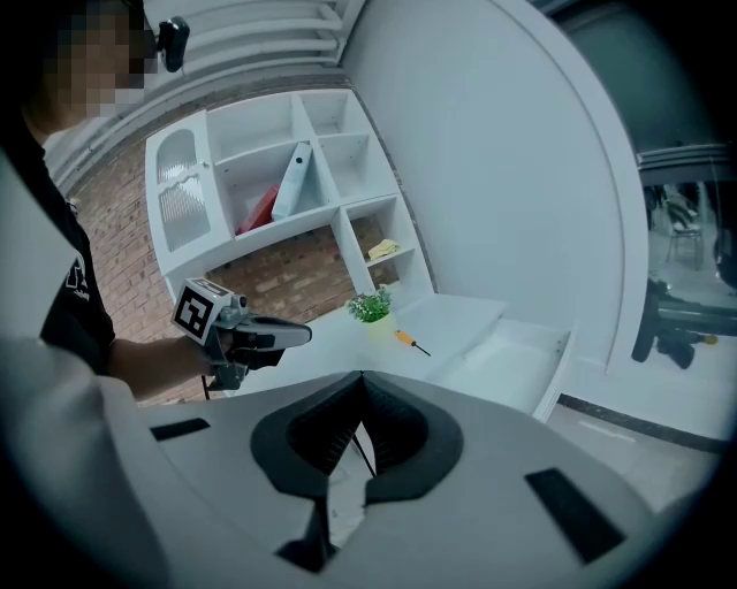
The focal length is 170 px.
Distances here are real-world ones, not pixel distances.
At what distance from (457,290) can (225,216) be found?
48.61 inches

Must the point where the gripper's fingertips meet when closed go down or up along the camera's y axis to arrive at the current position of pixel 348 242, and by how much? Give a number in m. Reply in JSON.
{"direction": "up", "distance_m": 0.243}

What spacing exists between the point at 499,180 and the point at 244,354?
3.226 ft

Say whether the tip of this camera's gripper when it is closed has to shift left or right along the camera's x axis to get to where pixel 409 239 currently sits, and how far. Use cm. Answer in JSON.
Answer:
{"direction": "right", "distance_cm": 21.3}

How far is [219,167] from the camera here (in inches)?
18.10

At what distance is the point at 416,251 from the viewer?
0.77 m

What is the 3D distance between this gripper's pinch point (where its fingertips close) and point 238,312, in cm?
21.9

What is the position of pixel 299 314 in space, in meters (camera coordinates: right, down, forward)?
(-0.338, 0.140, 0.876)

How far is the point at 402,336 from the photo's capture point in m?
0.53

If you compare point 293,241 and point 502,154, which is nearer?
point 502,154

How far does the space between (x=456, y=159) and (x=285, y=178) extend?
2.564ft

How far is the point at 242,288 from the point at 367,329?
659mm

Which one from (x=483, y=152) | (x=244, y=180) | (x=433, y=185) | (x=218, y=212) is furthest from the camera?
(x=433, y=185)

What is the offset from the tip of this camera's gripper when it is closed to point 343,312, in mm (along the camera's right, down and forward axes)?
(-95, 68, 745)

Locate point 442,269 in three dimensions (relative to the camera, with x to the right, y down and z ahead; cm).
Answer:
(51.8, -12.1, 108.6)

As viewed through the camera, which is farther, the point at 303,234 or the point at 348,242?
the point at 303,234

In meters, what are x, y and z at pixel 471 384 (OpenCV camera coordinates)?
(0.293, 0.265, 0.395)

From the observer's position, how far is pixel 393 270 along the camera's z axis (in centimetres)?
104.3

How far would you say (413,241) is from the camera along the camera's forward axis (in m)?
0.75

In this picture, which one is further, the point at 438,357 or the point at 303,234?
the point at 303,234

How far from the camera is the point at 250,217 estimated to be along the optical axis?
21.88 inches

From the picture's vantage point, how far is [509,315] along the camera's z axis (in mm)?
749

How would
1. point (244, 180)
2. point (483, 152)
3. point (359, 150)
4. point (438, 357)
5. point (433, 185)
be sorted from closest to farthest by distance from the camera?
1. point (438, 357)
2. point (483, 152)
3. point (244, 180)
4. point (359, 150)
5. point (433, 185)

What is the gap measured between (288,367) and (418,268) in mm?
697

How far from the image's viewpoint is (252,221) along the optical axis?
0.56m

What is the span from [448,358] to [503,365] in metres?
0.20

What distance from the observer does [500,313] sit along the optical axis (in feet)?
1.51
